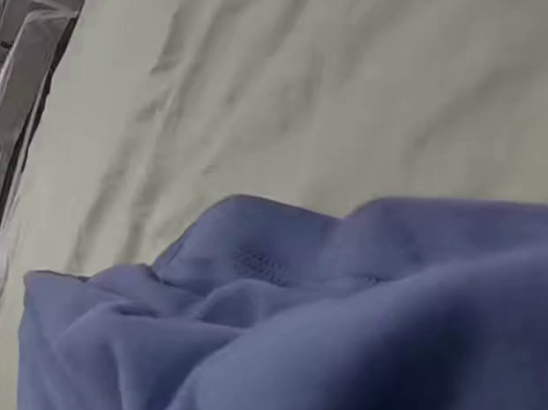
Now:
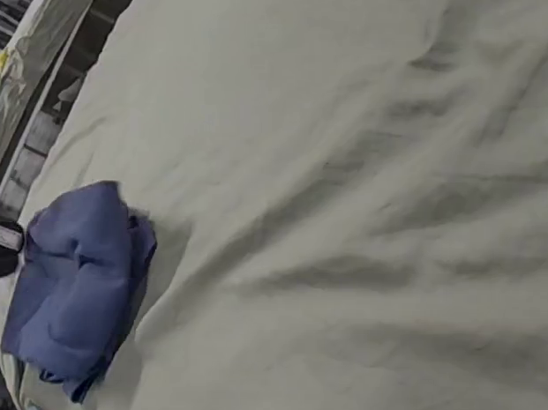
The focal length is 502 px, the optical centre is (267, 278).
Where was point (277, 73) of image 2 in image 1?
[105, 108]
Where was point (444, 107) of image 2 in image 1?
[166, 103]
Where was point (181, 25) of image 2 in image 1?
[76, 79]
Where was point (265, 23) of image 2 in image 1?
[109, 65]
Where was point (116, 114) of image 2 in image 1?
[40, 169]
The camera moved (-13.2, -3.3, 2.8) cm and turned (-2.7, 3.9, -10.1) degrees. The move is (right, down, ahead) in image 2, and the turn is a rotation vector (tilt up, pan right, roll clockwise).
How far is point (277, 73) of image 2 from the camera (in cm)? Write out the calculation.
In image 1: (105, 108)
Lens distortion: too large to triangulate
Estimated depth ≈ 32.6 cm
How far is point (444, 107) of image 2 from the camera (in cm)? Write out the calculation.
In image 1: (166, 103)
Lens distortion: too large to triangulate
Estimated depth ≈ 21.2 cm
